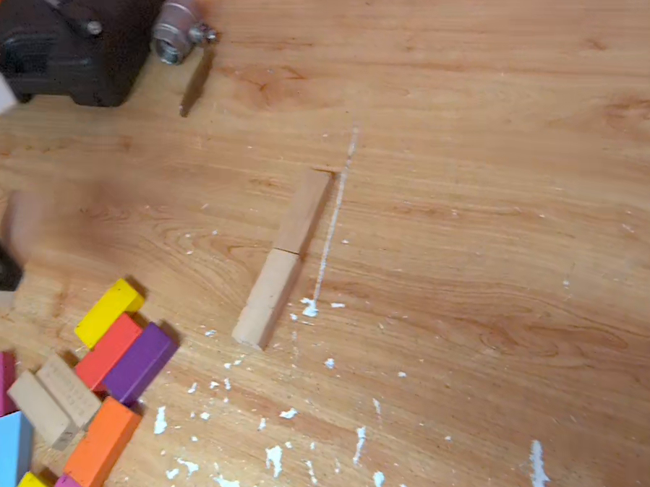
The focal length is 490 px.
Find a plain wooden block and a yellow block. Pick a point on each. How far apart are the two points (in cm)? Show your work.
Plain wooden block: pixel (275, 281), depth ≈ 38.1 cm
Yellow block: pixel (121, 302), depth ≈ 42.1 cm
Gap in the image plane ≈ 13.3 cm
Depth gap = 42.1 - 38.1 = 4.0 cm
Distance = sqrt(gap in the image plane^2 + depth gap^2) = sqrt(13.3^2 + 4.0^2) = 13.9 cm
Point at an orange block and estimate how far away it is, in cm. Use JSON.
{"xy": [97, 452], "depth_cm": 36.5}
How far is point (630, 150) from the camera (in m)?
0.347
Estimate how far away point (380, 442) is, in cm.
31.7
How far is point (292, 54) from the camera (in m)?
0.509
